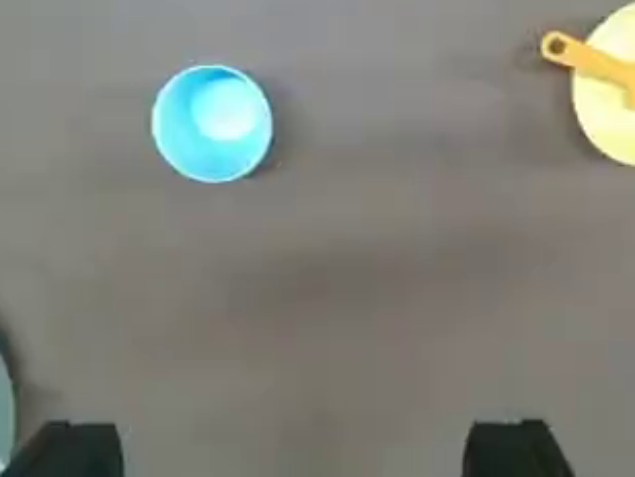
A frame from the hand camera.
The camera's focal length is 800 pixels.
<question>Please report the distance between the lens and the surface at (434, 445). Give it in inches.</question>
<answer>26.6 inches</answer>
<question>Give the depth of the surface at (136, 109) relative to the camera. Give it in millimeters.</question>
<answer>592 millimeters</answer>
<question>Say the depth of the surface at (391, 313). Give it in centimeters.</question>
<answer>63.9 centimeters</answer>
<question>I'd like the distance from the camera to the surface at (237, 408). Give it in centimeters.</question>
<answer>66.5 centimeters</answer>
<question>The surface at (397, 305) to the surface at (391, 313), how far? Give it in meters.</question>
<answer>0.008 meters</answer>
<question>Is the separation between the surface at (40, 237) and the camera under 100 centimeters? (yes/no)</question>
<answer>yes</answer>
